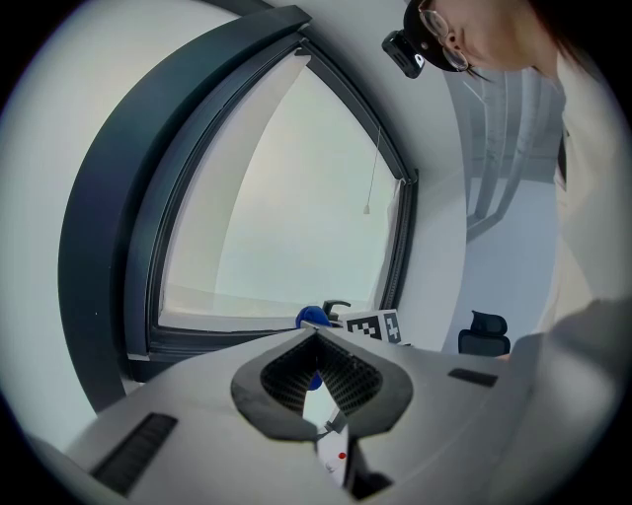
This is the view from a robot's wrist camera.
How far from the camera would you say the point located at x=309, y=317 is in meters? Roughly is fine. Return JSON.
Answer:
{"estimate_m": 0.31}
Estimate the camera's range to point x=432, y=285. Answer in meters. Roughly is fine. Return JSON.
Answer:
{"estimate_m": 0.57}
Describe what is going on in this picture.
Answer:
A fisheye view looks over a gripper with ridged jaws toward a large window in a pale room. A person wearing glasses and a head-mounted device leans in at the upper right. Beyond the jaws are a blue object and a card with a black-and-white square pattern, and an office chair is in the background.
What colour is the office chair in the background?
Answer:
Black
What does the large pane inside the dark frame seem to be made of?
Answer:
It seems to be made of glass.
